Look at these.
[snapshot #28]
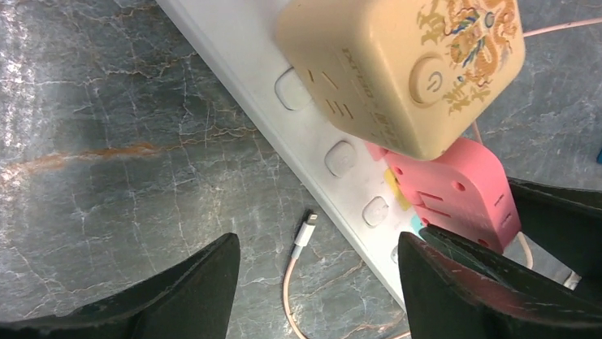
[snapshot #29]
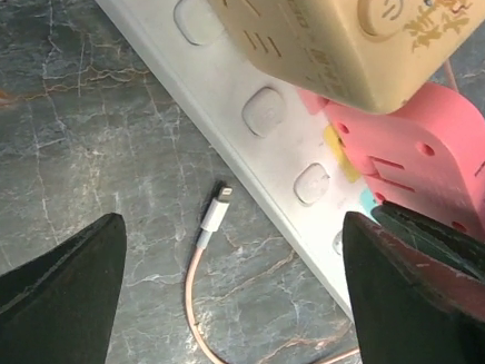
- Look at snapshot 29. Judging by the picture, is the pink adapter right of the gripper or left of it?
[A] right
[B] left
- [A]
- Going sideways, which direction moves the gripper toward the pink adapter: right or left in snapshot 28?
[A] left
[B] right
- [B]
